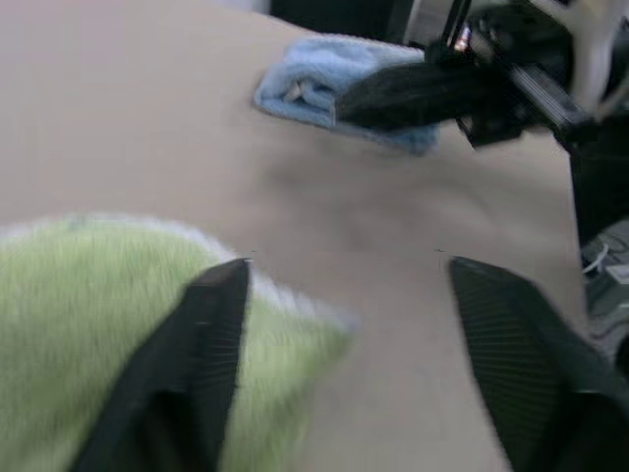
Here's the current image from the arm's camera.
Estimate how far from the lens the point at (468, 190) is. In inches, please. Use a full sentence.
From the lens, the point at (468, 190) is about 11.6 in away.
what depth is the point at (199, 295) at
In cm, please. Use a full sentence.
The distance from the camera to the point at (199, 295) is 7.9 cm.
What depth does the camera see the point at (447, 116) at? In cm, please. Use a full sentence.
Along the camera's viewing axis, the point at (447, 116) is 19.3 cm out.
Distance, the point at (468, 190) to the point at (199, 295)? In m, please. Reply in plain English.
Straight-line distance, the point at (468, 190) to the point at (199, 295): 0.261 m.
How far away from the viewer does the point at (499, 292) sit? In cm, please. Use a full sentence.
The distance between the lens and the point at (499, 292) is 8.0 cm.
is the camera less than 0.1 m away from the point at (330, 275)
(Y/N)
N
